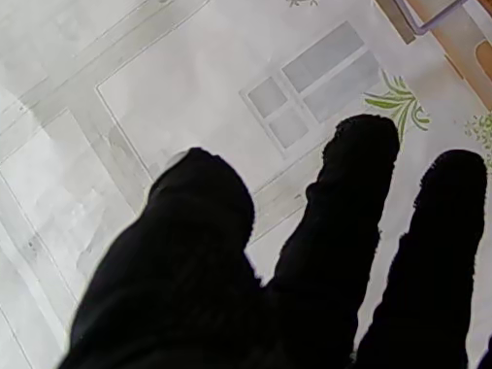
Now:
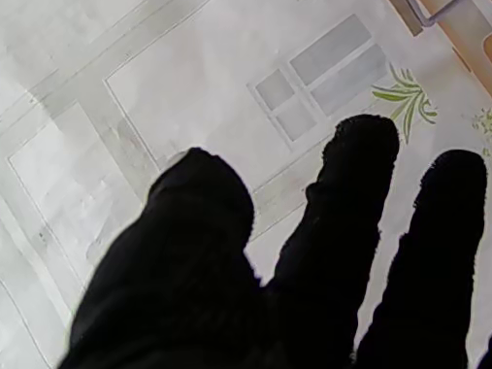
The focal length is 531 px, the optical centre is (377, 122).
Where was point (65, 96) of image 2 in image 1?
[55, 104]
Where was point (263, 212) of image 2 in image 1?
[260, 216]
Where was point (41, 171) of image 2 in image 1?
[31, 179]
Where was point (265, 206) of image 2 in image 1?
[260, 211]
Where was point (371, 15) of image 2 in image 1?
[363, 22]
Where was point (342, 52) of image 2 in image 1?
[334, 60]
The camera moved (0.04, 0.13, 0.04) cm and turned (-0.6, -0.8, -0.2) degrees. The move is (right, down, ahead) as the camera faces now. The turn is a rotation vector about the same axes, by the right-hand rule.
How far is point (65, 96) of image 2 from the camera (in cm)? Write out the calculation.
In image 1: (55, 104)
Lens distortion: small
Corrected for the turn = (55, 104) rotated by (0.6, 0.8, 0.2) degrees = (65, 98)
Parallax in y = 98 - 96 = 2 px, too small to triangulate
Estimated depth ≈ 65.7 cm
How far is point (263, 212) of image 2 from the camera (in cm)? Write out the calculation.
In image 1: (260, 216)
Lens distortion: small
Corrected for the turn = (260, 216) rotated by (0.6, 0.8, 0.2) degrees = (268, 210)
Parallax in x = 268 - 263 = 5 px, too small to triangulate
Estimated depth ≈ 60.8 cm
